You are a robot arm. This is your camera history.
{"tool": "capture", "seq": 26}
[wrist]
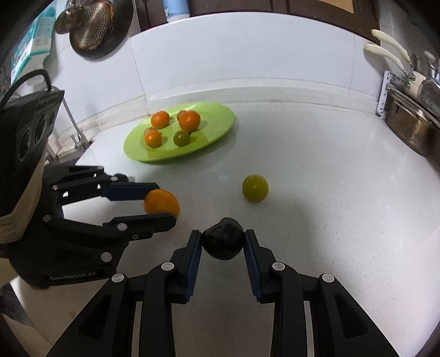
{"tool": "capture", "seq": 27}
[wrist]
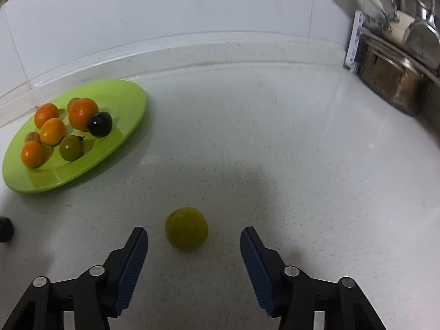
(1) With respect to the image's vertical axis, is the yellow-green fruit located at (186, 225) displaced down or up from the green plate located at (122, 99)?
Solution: Down
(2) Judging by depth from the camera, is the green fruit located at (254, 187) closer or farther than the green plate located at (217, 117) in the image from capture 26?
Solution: Closer
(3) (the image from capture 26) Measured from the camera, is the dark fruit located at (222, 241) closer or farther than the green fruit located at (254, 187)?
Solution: Closer
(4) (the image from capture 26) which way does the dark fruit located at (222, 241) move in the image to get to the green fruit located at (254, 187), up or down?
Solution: Up
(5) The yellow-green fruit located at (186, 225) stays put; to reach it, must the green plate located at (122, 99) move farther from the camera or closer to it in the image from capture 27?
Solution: Closer
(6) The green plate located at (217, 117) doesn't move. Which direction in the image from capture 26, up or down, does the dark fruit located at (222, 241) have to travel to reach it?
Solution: Up
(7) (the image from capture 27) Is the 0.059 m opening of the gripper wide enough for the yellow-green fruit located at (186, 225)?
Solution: Yep
